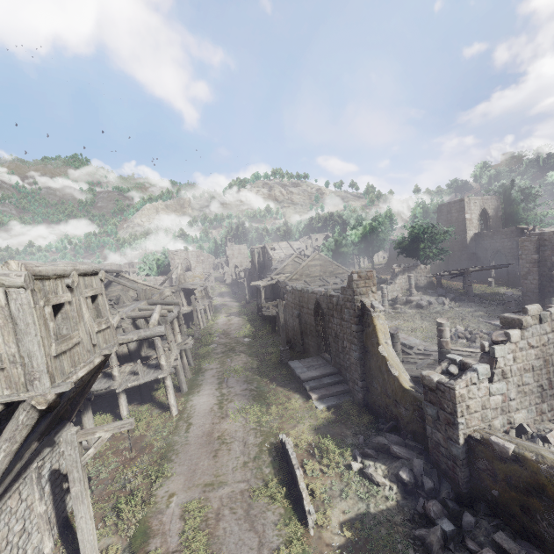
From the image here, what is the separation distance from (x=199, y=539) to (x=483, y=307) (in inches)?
1065

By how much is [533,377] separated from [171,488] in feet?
44.7

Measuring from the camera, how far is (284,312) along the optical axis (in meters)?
26.7

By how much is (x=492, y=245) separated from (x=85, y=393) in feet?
134

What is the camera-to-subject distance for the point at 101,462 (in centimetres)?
1226

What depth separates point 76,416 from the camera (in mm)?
16402

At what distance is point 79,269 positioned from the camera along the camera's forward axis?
8.88 m

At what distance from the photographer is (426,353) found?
16.4 m

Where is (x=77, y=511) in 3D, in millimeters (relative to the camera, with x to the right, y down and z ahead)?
(-4848, 5711, 6803)

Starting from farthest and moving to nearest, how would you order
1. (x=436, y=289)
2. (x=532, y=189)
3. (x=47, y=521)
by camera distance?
1. (x=532, y=189)
2. (x=436, y=289)
3. (x=47, y=521)

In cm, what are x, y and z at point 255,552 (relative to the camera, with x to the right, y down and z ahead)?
(-62, 777, 786)

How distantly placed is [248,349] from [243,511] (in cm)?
1563

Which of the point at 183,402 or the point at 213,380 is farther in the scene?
the point at 213,380

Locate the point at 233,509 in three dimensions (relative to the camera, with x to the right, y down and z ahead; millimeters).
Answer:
(-1424, 7700, 9236)

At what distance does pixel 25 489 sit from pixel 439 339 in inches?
623

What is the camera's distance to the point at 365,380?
551 inches

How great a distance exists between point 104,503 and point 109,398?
779 centimetres

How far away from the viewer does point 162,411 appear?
52.4ft

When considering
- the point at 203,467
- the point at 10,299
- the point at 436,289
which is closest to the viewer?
the point at 10,299

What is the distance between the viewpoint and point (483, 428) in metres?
8.56

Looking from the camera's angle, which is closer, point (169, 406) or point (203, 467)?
point (203, 467)

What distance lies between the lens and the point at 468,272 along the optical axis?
2625 centimetres

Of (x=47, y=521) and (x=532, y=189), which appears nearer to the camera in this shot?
(x=47, y=521)
